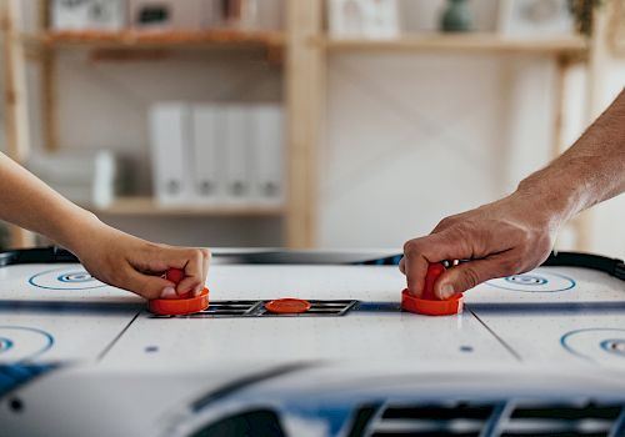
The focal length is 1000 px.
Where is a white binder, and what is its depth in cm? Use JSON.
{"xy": [170, 152], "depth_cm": 311.8}
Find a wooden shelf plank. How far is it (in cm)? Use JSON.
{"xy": [463, 44], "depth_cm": 305.2}
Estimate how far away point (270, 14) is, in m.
3.314
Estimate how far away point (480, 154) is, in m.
3.378
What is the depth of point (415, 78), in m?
3.357
